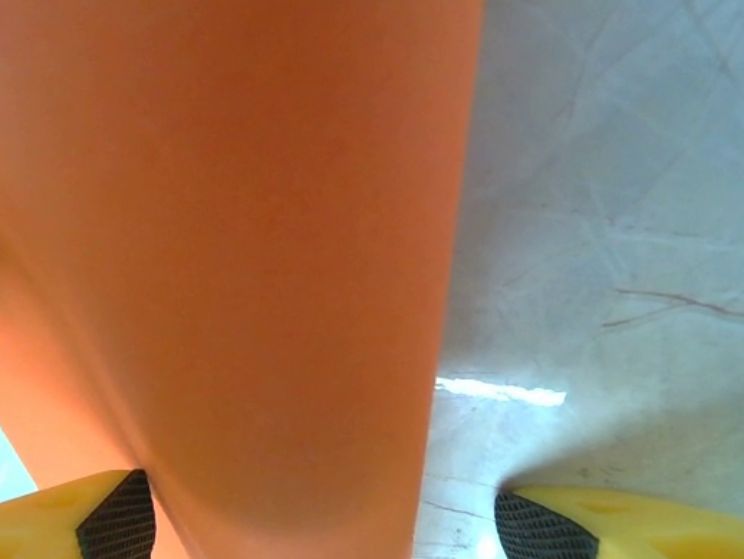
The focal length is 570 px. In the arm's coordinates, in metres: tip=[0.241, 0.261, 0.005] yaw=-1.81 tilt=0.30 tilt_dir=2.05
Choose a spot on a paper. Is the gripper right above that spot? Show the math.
Paper: at (207, 224)
Spot straight below the gripper: (337, 493)
Offset right in the image ≈ -0.015 m
Offset up in the image ≈ 0.051 m
Image right, in the arm's axes = (cos(yaw), sin(yaw)) = (cos(-1.81), sin(-1.81)) = (-0.237, -0.972)
Image up, in the arm's axes = (-sin(yaw), cos(yaw)) = (0.972, -0.237)
Move = offset right · image right + offset up · image up = -0.015 · (-0.237, -0.972) + 0.051 · (0.972, -0.237) = (0.053, 0.002) m
New position = tip + move = (0.241, 0.261) + (0.053, 0.002) = (0.294, 0.263) m
Distance to move = √(0.053² + 0.002²) = 0.053 m
Lined up (within 0.02 m)? 0.053 ≥ 0.02, so no
